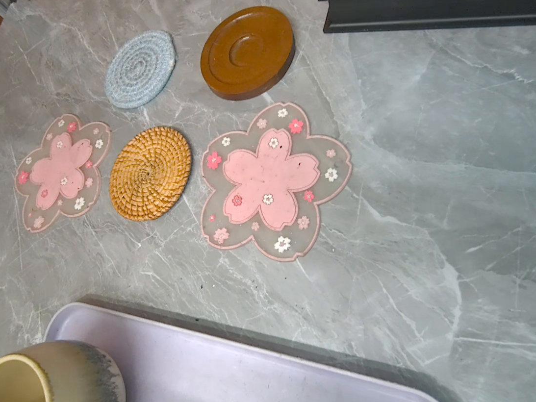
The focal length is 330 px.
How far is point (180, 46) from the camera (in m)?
0.418
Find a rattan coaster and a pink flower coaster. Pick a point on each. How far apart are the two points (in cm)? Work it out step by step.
Rattan coaster: at (153, 162), depth ≈ 37.2 cm
Pink flower coaster: at (274, 170), depth ≈ 32.4 cm
Difference across the image ≈ 13.6 cm
Depth difference = 37.2 - 32.4 = 4.8 cm
Total distance = sqrt(difference across the image^2 + depth difference^2) = sqrt(13.6^2 + 4.8^2) = 14.4 cm
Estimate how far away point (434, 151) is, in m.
0.281
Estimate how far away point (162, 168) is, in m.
0.365
